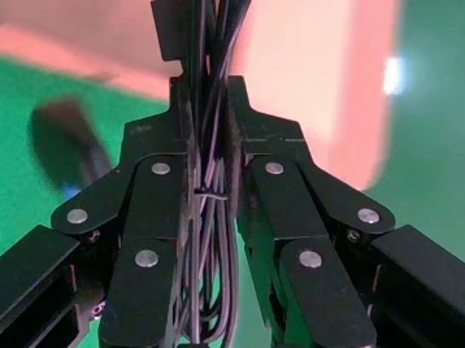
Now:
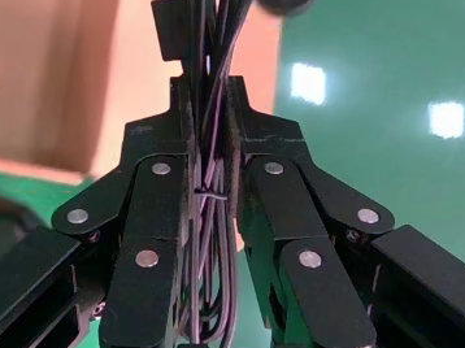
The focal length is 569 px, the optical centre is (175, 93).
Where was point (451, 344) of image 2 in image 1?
on the gripper
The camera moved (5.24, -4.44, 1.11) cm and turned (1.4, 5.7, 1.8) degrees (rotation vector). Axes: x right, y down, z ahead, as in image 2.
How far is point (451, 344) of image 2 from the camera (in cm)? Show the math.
In image 1: it moves with the camera, so can't triangulate
Estimated depth ≈ 8.4 cm
